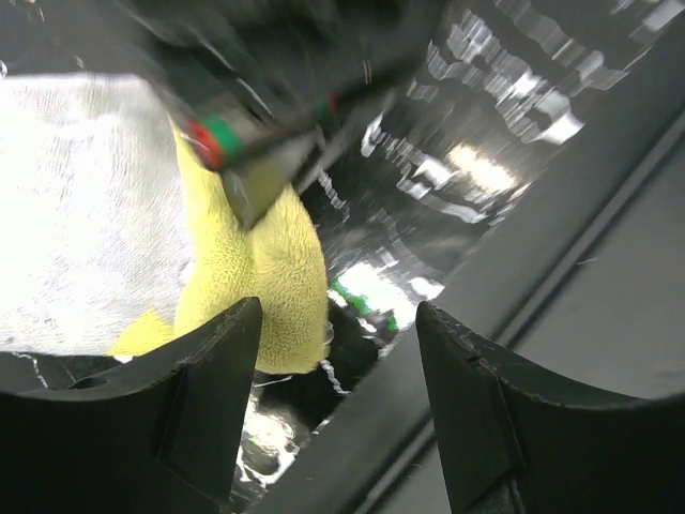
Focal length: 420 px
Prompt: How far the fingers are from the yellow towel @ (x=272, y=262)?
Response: Around 3 cm to the yellow towel @ (x=272, y=262).

